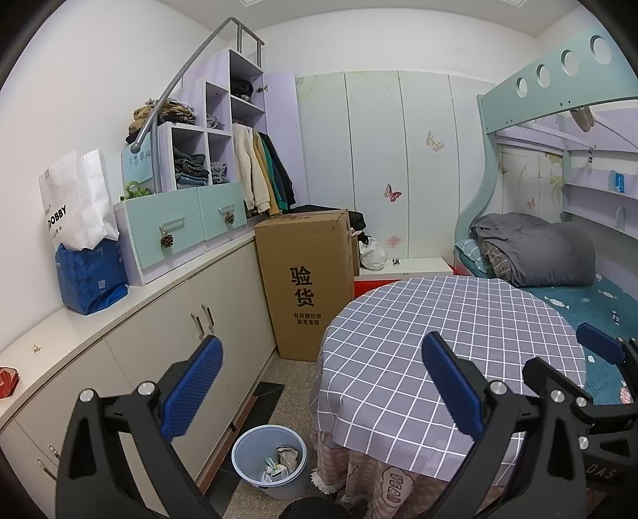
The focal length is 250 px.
How far does the tall cardboard box at pixel 306,279 lie from the point of view of this shot, in cm? Round it. Just the number.

122

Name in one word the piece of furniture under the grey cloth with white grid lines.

Table

Which has more distance from the camera: point 211,402 or point 327,275?

point 327,275

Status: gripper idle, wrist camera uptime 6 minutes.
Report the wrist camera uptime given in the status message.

The wrist camera uptime is 6 minutes.

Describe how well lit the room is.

Bright and evenly lit

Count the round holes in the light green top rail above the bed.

There are four round holes.

What distance is the light blue trash bin at pixel 271,459 from the camera at, in cm? Round it. Just the number.

72

which one is more distant point 436,253 or point 244,418

point 436,253

